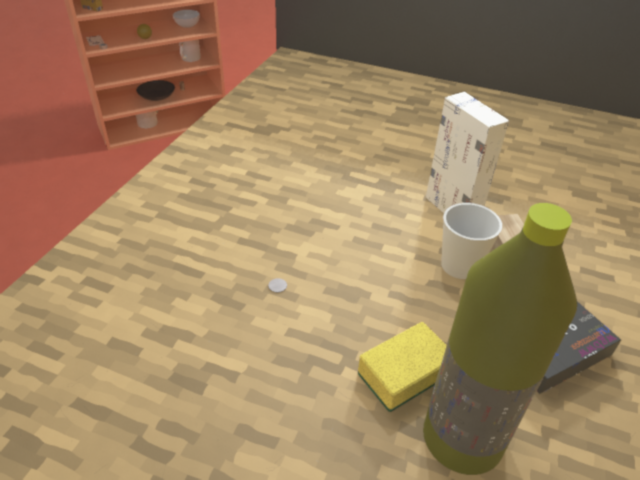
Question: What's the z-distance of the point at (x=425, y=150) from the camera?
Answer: I'd estimate 40.6 inches.

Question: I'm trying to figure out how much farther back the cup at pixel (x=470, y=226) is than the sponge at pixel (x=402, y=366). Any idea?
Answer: 6.5 inches, approximately.

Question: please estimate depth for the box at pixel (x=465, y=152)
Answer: The depth is 31.7 inches.

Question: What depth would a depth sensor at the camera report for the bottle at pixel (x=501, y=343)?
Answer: 17.3 inches or so.

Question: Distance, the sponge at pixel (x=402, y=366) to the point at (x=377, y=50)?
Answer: Roughly 33.4 inches.

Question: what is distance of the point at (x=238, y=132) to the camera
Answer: Approximately 41.7 inches.

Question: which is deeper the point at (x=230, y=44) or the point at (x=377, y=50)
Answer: The point at (x=230, y=44) is more distant.

